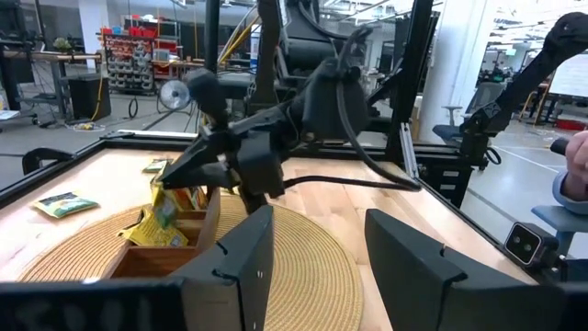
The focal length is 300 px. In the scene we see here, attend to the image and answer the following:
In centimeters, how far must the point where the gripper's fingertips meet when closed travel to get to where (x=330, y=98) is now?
16.6

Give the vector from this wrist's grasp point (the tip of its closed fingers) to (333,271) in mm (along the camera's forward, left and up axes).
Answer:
(248, -35, -105)

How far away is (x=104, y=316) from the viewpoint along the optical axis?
0.04 metres

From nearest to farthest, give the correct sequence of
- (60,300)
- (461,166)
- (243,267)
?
(60,300), (243,267), (461,166)

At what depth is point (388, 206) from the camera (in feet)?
1.68

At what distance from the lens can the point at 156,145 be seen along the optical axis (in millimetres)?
680

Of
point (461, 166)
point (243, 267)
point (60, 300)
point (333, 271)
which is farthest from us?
point (461, 166)

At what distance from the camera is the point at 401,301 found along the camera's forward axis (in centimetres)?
7.9

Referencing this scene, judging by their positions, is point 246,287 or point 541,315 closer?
point 541,315

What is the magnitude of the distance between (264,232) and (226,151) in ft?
0.80

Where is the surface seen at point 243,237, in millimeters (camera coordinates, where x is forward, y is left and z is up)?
(78, 14, -18)

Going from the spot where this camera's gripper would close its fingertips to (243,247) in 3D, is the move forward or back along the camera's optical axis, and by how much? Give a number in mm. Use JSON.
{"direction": "back", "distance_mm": 37}

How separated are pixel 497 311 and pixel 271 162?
0.25 m

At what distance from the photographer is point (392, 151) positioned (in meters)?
0.77

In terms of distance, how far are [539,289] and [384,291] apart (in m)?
0.05

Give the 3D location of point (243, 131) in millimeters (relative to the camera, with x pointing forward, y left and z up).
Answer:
(309, 56, 38)

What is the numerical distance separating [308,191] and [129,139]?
1.496 feet

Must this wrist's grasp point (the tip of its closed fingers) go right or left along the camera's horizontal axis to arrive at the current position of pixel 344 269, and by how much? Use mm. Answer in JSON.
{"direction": "right", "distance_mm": 49}

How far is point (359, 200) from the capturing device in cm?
52.6

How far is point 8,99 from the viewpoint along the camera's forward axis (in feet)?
10.26

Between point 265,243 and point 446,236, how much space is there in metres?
0.42

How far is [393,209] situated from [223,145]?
320 millimetres

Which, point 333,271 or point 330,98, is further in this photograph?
point 333,271

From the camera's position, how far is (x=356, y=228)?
45.0 cm

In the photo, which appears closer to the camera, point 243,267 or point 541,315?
point 541,315

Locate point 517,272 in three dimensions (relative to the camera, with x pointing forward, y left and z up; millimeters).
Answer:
(373, -280, -132)

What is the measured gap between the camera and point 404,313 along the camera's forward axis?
78 millimetres
